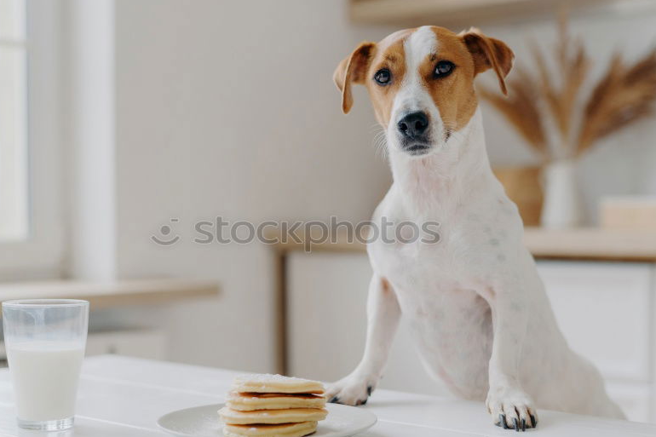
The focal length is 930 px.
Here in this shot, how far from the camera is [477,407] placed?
107cm

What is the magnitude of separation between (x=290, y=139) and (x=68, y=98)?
669 millimetres

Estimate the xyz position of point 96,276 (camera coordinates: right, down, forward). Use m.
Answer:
(-0.60, 0.15, 2.38)

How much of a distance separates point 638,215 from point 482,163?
1.25 meters

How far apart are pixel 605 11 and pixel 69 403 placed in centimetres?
224

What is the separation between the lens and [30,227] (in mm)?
2375

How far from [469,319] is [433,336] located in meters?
0.05

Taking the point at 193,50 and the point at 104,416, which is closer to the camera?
the point at 104,416

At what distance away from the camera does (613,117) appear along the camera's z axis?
8.55ft

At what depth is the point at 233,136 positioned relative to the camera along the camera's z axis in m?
2.60

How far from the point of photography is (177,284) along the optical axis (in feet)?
7.53

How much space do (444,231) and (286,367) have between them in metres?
1.70

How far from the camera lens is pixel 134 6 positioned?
2353mm

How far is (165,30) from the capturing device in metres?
2.43

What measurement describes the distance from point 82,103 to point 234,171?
0.46m

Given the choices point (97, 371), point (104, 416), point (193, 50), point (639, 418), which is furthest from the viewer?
point (193, 50)

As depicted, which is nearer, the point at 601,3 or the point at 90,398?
the point at 90,398

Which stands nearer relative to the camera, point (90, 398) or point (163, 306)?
point (90, 398)

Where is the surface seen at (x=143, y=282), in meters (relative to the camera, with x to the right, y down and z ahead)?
(-0.47, 0.16, 2.32)

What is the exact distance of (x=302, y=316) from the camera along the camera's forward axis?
268cm

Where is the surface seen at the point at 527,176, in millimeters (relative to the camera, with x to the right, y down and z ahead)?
(561, -117, 2633)

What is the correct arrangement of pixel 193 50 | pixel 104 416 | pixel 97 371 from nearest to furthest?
pixel 104 416
pixel 97 371
pixel 193 50

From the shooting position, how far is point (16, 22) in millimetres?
2356
